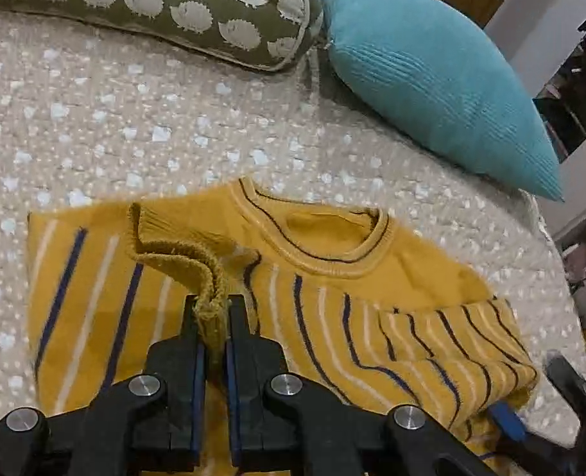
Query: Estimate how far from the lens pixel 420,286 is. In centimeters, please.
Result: 35.1 cm or so.
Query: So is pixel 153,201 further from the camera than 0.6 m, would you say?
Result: nope
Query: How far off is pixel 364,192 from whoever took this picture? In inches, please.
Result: About 15.8 in from the camera.
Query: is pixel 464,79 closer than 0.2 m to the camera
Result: nope
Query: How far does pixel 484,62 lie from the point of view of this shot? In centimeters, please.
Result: 44.8 cm, roughly.
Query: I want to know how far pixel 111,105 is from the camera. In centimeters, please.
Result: 31.3 cm.
